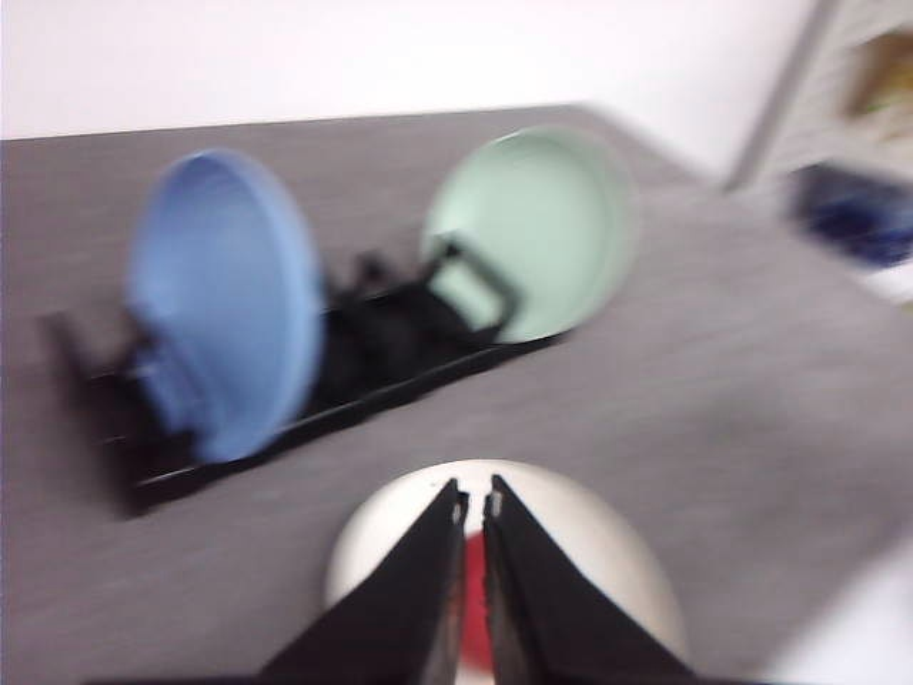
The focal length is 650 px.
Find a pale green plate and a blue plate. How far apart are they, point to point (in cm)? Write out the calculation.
Pale green plate: at (537, 200), depth ~ 60.9 cm
Blue plate: at (223, 288), depth ~ 45.1 cm
Offset in the image plane ~ 25.2 cm
Depth offset = 60.9 - 45.1 = 15.8 cm
Distance = sqrt(offset in the image plane**2 + depth offset**2) = sqrt(25.2**2 + 15.8**2) = 29.7 cm
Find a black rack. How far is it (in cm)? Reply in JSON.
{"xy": [397, 343], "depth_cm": 55.5}
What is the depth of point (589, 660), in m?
0.070
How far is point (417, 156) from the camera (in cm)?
85.7
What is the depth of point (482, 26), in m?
0.929
